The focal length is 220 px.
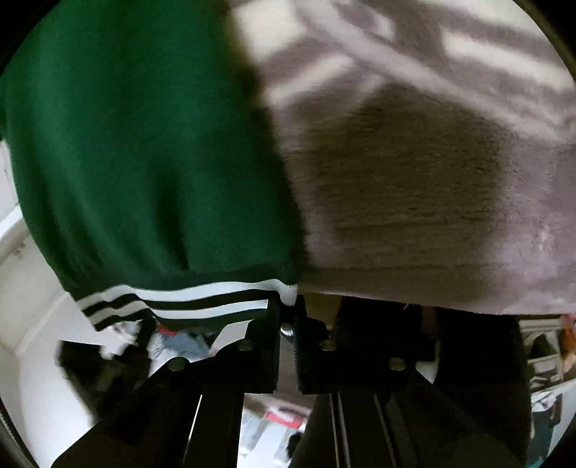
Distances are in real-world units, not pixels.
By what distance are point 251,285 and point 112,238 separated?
0.317 feet

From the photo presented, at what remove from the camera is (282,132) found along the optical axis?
7.3 centimetres

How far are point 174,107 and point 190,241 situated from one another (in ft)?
0.215

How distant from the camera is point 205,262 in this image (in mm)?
112

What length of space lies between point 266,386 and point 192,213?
78 mm

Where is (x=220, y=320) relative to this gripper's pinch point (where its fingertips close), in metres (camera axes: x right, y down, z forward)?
(-0.049, 0.017, 0.018)

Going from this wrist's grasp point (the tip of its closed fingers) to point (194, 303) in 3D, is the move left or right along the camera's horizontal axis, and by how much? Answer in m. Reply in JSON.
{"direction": "left", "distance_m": 0.064}

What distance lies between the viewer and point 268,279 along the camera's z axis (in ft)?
0.375

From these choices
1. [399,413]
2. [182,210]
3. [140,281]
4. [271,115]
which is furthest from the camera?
[140,281]

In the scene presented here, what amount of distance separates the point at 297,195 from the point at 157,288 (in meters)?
0.117

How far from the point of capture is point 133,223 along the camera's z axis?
10.1 centimetres

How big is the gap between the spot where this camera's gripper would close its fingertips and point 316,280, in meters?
0.025

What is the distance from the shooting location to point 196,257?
11.1 cm

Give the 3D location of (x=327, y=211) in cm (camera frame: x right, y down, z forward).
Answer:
(1.7, -1.4, 9.4)

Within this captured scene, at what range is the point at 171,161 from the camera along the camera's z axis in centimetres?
8.0

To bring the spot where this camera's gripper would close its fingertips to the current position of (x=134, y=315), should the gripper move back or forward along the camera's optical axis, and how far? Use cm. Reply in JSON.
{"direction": "forward", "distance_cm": 4.2}

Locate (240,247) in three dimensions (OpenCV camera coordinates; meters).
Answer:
(-0.022, 0.001, 0.101)

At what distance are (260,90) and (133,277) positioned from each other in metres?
0.147

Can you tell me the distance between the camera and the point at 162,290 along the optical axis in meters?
0.133

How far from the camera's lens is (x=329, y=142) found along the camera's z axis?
7.5 centimetres

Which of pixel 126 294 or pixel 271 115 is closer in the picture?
pixel 271 115

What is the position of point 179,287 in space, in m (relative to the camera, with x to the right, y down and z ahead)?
(-0.070, 0.028, 0.130)

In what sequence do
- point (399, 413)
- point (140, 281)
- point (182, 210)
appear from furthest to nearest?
point (140, 281) > point (182, 210) > point (399, 413)

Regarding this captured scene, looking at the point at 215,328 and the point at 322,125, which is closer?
the point at 322,125

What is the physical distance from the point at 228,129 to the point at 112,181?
7.3cm

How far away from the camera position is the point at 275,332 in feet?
0.308

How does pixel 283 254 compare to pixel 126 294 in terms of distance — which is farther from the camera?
pixel 126 294
